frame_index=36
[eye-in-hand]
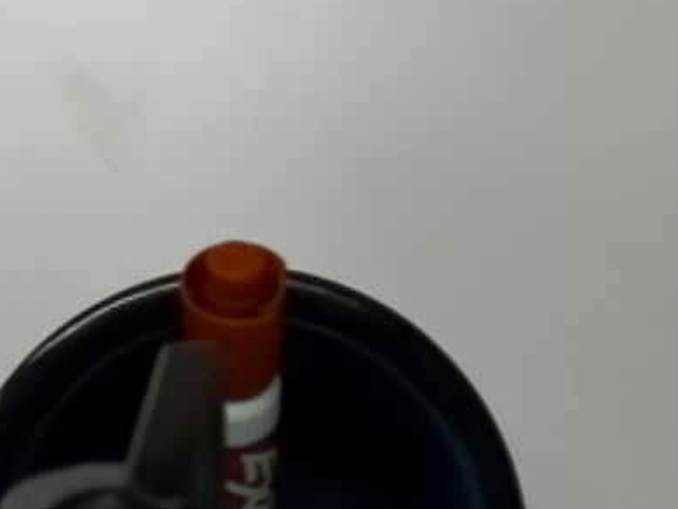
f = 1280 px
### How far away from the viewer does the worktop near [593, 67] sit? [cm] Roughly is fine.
33

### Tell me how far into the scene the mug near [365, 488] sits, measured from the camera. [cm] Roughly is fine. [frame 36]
28

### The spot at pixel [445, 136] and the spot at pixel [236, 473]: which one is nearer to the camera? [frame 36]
spot at pixel [236, 473]

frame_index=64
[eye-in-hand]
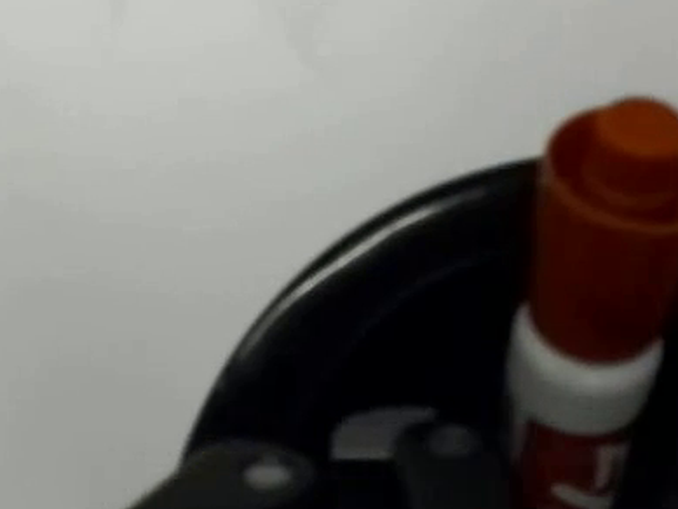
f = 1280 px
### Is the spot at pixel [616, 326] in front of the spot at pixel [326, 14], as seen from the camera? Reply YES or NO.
YES

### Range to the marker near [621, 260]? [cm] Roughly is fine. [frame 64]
13

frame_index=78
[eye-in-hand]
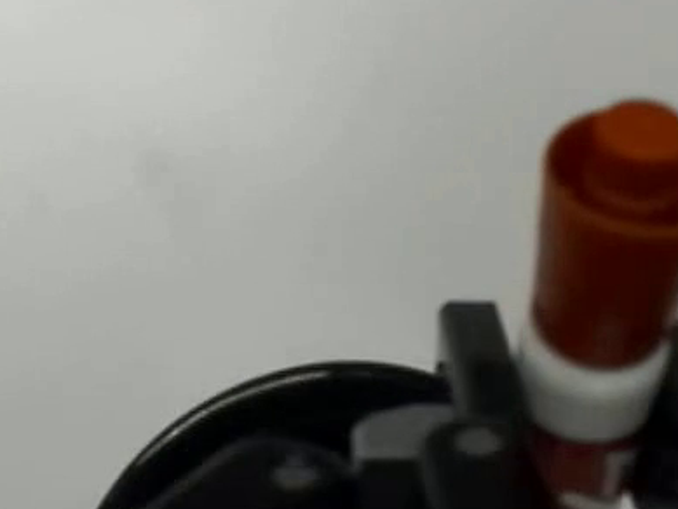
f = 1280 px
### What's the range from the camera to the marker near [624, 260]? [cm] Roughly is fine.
14

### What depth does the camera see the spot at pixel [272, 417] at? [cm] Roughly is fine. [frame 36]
23

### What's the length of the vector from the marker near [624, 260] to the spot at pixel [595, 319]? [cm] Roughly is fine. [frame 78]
1

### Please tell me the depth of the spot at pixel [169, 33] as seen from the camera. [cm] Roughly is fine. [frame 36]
32

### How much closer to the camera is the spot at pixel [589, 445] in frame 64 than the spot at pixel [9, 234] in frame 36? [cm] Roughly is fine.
16

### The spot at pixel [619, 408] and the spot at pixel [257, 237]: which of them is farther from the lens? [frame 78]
spot at pixel [257, 237]

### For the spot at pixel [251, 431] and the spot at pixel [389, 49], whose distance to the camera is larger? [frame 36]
spot at pixel [389, 49]

